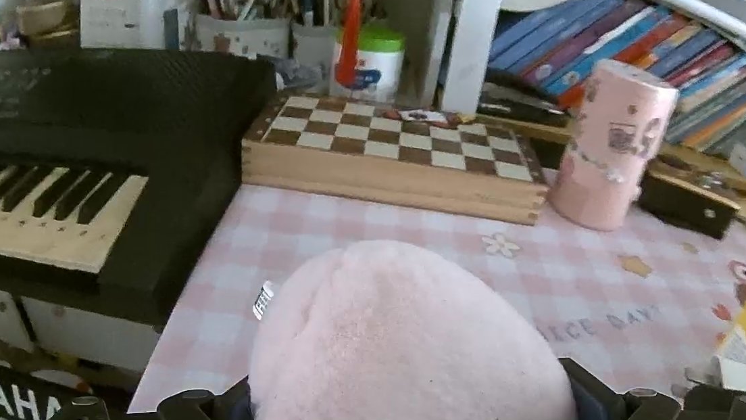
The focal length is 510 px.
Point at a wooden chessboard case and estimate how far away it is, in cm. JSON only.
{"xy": [338, 146], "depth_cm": 44.7}
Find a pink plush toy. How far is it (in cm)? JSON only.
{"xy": [399, 385], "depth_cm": 9.5}
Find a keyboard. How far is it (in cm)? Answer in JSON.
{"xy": [65, 177], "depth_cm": 37.5}
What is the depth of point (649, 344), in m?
0.370
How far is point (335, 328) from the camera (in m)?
0.098
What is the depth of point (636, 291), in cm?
42.7
